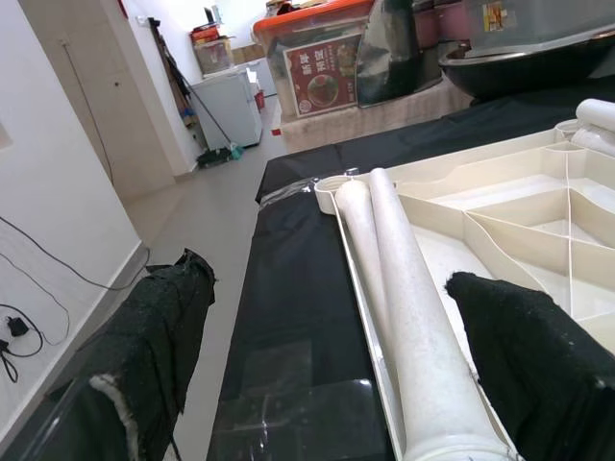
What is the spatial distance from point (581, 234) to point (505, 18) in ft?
2.172

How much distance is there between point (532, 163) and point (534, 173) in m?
0.013

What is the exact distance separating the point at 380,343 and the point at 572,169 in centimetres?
31.8

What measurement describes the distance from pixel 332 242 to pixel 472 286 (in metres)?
0.348

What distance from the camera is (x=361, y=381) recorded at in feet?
0.874

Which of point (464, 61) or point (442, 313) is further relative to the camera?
point (464, 61)

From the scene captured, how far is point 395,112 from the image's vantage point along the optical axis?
1.116 metres

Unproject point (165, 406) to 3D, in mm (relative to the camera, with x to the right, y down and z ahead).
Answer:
(-27, 33, 74)

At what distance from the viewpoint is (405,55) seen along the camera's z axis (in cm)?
108.4

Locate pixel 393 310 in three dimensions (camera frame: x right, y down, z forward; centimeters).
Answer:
(5.3, 5.0, 25.3)

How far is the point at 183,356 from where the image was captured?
0.268ft

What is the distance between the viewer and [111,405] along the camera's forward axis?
6.1 centimetres

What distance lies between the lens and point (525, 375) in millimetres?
74

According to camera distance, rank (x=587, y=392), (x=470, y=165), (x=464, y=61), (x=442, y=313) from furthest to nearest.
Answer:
(x=464, y=61) > (x=470, y=165) > (x=442, y=313) > (x=587, y=392)

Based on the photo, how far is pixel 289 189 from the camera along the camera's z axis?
2.067ft

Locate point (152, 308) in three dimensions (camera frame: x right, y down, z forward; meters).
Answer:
(-0.031, 0.015, 0.076)

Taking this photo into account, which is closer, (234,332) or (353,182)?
(234,332)

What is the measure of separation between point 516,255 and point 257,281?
247mm

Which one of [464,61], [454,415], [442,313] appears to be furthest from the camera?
[464,61]

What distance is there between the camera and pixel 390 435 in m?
0.224

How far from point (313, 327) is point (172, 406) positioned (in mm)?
255

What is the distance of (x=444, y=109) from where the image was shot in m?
1.102
